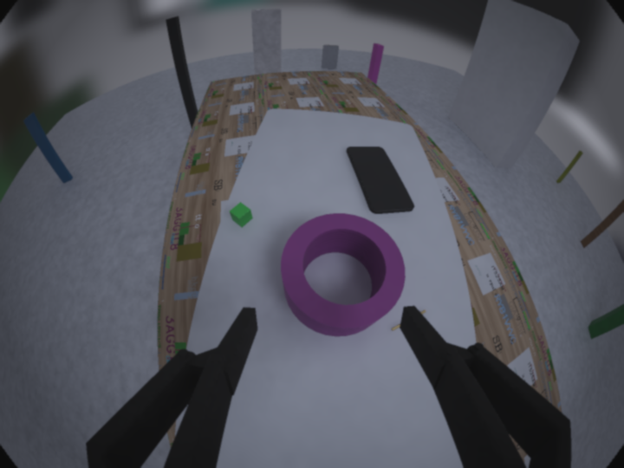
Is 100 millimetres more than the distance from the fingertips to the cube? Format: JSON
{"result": false}

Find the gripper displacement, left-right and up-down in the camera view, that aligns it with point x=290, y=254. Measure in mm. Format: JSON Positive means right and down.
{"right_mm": -30, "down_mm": -12}

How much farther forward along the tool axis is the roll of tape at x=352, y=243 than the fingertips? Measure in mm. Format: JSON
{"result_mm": 126}

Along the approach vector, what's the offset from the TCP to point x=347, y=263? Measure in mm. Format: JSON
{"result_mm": 135}

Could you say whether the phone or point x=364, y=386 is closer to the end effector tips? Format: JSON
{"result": "point x=364, y=386"}

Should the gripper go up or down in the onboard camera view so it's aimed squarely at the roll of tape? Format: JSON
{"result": "up"}

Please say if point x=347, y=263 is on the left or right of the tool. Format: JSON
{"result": "right"}

